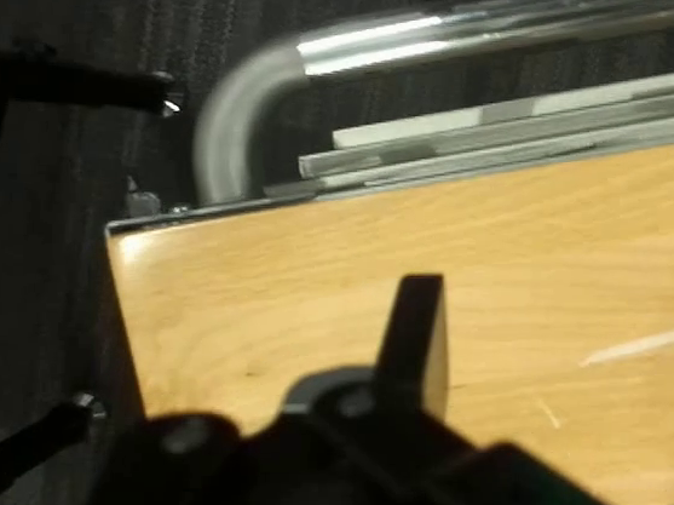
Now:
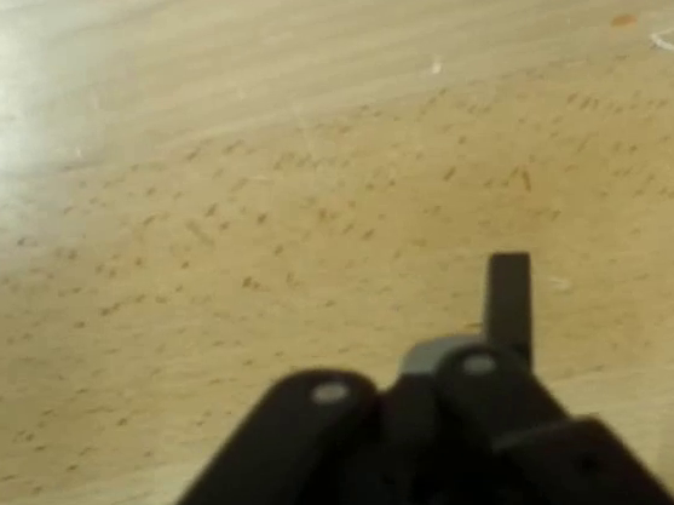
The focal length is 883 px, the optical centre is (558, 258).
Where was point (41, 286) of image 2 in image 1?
out of view
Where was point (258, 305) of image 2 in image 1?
out of view
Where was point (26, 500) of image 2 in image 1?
out of view
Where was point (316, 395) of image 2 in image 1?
on the gripper
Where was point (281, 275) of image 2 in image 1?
out of view
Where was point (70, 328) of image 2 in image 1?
out of view
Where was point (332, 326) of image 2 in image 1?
out of view
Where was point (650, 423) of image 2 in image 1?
out of view
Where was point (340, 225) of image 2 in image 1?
out of view
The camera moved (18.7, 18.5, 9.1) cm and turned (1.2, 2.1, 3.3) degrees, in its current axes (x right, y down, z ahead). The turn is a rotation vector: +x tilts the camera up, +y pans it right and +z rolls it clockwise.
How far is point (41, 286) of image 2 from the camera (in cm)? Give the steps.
Same point in image 1: out of view, so can't triangulate
Estimated depth ≈ 24.1 cm
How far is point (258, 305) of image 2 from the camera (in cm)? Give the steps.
Same point in image 1: out of view, so can't triangulate
Estimated depth ≈ 24.3 cm
